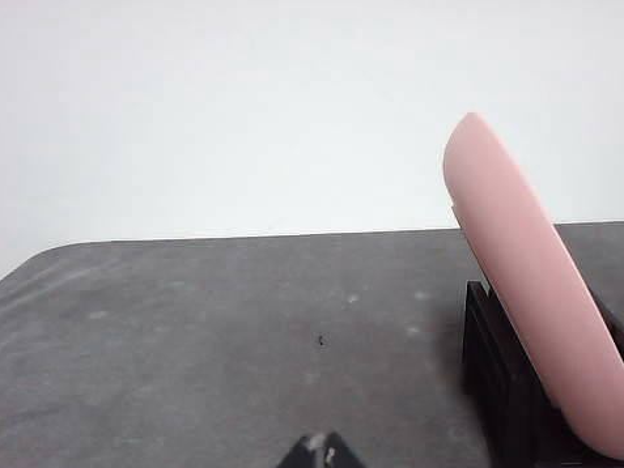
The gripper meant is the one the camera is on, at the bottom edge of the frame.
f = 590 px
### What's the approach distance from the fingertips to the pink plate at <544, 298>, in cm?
~11.2 cm

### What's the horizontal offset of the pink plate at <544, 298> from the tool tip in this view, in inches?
right 3.4 in

